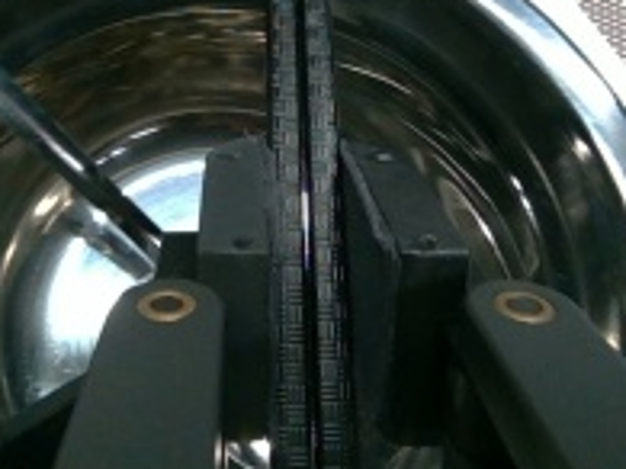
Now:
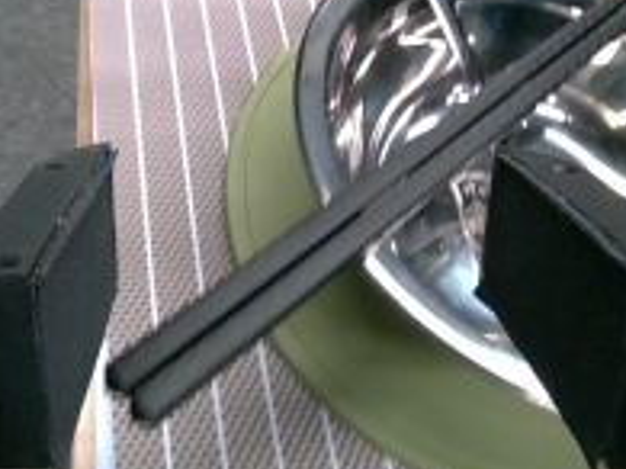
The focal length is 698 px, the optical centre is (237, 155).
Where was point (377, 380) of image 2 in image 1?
out of view
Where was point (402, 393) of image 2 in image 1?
out of view
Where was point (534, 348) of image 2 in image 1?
on the gripper
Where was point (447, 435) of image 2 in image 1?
out of view
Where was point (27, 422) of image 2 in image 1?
on the gripper
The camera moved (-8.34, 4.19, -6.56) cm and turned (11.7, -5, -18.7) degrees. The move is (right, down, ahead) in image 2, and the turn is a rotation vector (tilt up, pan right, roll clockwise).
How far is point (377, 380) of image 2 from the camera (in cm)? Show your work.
In image 1: out of view, so can't triangulate
Depth: about 16.6 cm
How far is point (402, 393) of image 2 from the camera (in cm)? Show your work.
In image 1: out of view, so can't triangulate
Depth: about 16.5 cm
